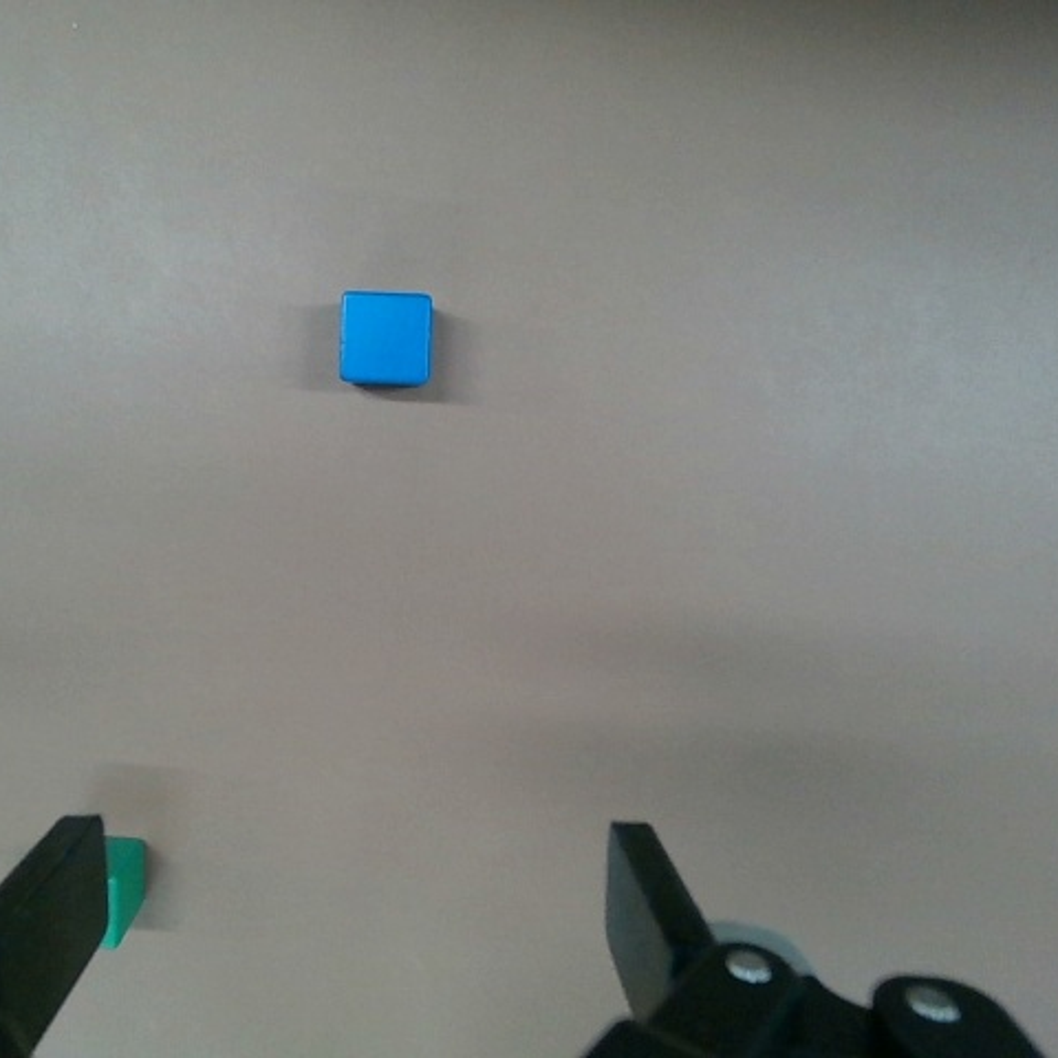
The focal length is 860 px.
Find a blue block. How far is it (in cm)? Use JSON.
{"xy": [384, 329], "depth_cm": 47.7}
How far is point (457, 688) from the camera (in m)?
0.56
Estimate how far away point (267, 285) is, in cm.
52.2
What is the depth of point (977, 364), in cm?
53.0
